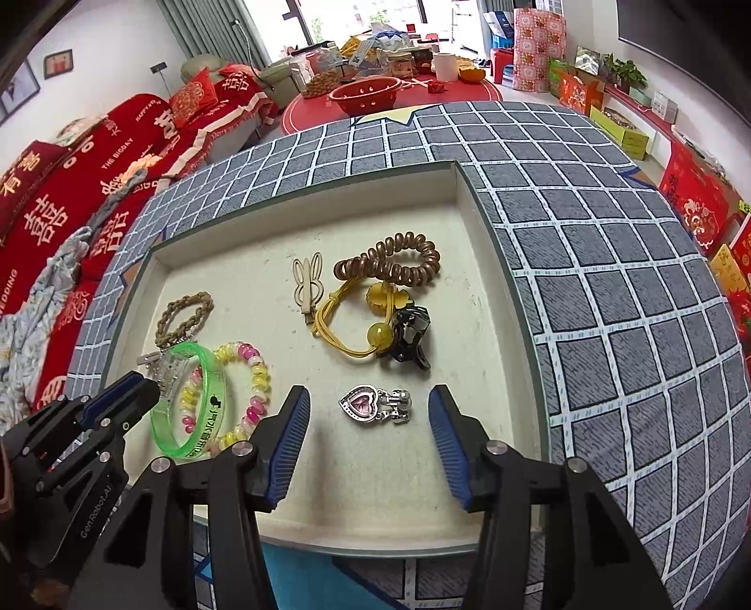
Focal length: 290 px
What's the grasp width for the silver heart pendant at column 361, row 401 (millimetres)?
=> 18 mm, roughly.
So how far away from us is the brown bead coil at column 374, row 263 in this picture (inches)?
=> Looks like 6.2 in.
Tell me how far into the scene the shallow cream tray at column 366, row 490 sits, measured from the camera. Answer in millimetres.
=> Somewhere near 119 mm.
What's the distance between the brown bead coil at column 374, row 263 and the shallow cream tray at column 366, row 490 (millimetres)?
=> Close to 118 mm.
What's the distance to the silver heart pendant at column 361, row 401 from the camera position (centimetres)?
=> The depth is 13.6 cm.
